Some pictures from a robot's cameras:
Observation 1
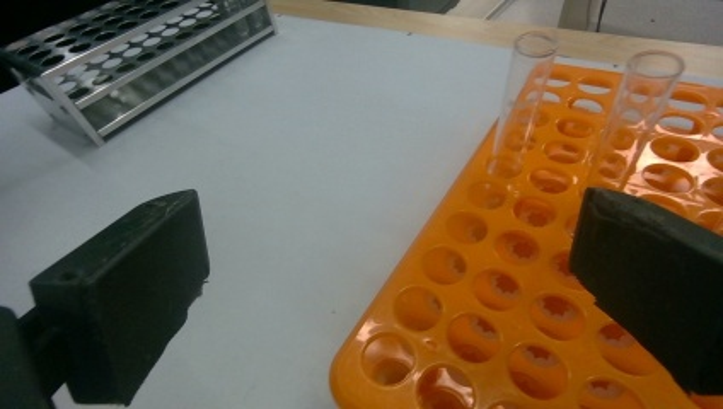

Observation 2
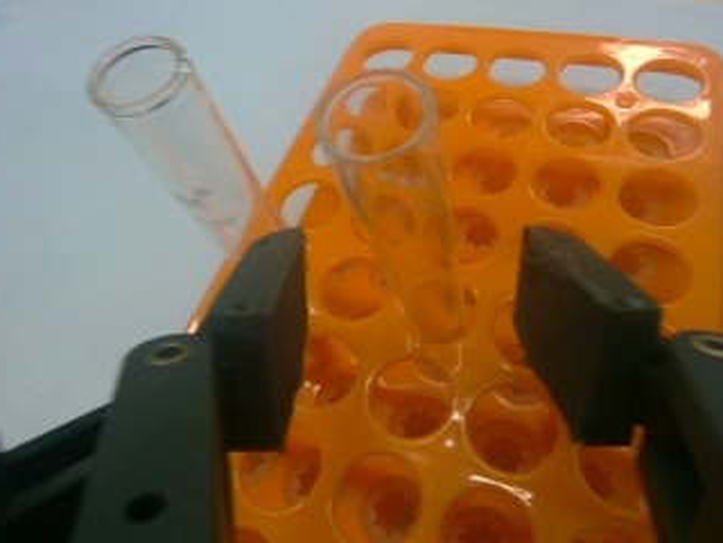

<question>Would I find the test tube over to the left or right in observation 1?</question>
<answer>Right</answer>
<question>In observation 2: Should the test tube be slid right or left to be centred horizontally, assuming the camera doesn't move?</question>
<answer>Right</answer>
